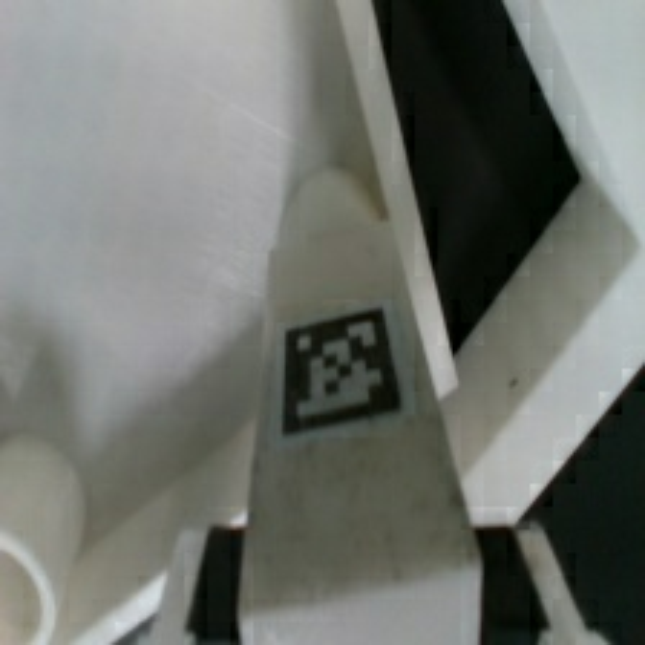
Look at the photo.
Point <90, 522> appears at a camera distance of 6 in.
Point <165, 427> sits 6 in from the camera.
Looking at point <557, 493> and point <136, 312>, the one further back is point <557, 493>.
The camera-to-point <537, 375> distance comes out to 5 in.
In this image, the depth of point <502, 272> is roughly 6 in.
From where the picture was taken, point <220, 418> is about 6 in away.
